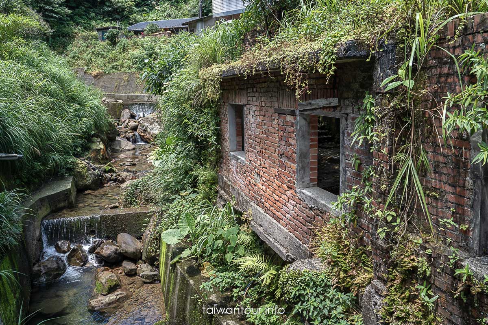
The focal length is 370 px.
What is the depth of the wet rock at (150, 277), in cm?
760.7
